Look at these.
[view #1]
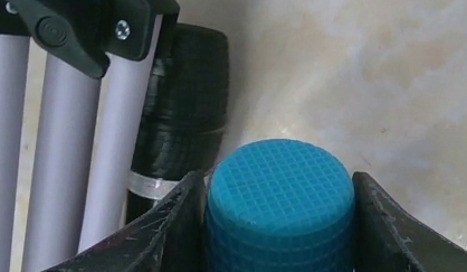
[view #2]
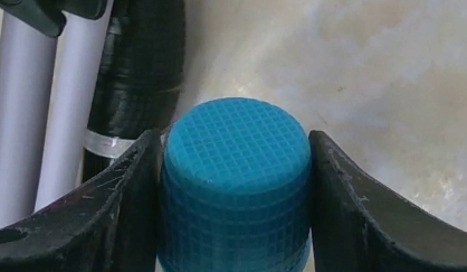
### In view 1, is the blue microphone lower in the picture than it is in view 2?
yes

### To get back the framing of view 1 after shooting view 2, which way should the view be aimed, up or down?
up

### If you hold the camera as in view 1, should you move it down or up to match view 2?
down

